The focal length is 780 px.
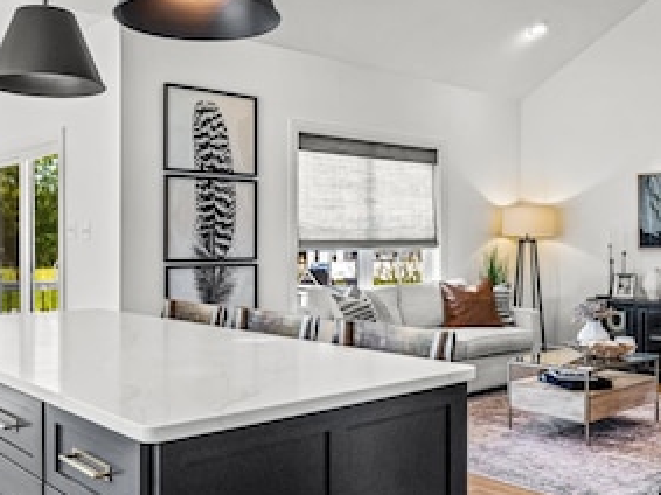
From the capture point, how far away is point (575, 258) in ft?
24.9

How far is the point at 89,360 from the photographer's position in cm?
206

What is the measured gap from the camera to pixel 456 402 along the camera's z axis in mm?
1972

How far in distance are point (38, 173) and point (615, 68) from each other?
5127mm

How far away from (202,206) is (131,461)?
399 cm

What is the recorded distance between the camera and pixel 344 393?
1.66 metres

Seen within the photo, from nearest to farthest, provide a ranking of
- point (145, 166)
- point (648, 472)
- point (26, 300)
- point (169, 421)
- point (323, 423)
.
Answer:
point (169, 421) → point (323, 423) → point (648, 472) → point (145, 166) → point (26, 300)

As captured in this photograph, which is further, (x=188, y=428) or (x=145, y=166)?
(x=145, y=166)

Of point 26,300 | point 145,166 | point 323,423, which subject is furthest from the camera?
point 26,300

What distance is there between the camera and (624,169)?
721 centimetres

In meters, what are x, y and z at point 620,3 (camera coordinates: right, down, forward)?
(2.50, -2.12, 6.98)

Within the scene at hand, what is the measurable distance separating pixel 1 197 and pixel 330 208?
115 inches

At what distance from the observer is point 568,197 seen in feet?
25.1

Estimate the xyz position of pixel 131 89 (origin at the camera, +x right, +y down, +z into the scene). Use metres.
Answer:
(-1.28, -1.01, 4.94)

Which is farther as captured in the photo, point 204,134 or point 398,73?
point 398,73

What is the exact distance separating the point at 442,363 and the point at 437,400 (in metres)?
0.23

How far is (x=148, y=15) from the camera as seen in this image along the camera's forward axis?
86.4 inches

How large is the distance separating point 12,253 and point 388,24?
365 centimetres

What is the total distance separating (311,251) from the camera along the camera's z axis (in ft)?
20.7

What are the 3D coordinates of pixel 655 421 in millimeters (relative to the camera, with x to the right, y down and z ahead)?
(2107, 1140, 5215)

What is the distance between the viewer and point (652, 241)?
6.99 m

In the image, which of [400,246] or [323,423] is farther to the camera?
[400,246]

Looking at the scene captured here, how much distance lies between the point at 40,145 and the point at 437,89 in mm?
3505
